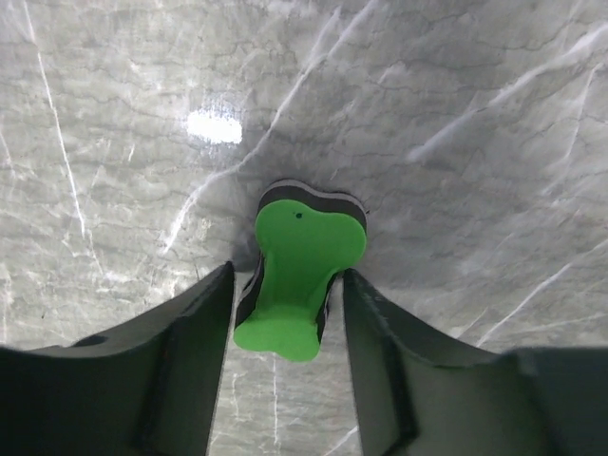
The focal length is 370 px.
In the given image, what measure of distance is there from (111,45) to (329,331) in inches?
5.49

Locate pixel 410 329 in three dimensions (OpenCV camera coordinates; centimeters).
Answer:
(2.5, 2.3, 8.6)

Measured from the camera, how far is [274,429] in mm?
225

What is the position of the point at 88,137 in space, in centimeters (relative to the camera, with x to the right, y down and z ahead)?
(-7.6, -3.3, 13.1)

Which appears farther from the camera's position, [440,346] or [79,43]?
[79,43]

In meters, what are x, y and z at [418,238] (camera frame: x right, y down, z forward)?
(0.044, 0.003, 0.142)

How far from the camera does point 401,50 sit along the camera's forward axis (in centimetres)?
10.8

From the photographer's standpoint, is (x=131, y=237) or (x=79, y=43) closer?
(x=79, y=43)

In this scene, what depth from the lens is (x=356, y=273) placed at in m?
0.139

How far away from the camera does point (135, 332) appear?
7.8cm

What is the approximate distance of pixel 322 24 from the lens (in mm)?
106

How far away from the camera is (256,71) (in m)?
0.114

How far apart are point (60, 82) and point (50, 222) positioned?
6.1 centimetres

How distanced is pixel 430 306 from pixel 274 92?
4.26 inches

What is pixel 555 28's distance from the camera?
0.101 meters

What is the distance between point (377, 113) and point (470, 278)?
0.258ft

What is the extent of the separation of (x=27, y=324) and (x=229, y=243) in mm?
130

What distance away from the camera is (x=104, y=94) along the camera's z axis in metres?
0.123

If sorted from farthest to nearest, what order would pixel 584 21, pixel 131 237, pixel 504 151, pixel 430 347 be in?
1. pixel 131 237
2. pixel 504 151
3. pixel 584 21
4. pixel 430 347

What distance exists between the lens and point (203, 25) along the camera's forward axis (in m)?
0.109

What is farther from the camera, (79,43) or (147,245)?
(147,245)

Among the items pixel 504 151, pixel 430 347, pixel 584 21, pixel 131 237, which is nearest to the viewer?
pixel 430 347

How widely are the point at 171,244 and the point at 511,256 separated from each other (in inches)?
5.33
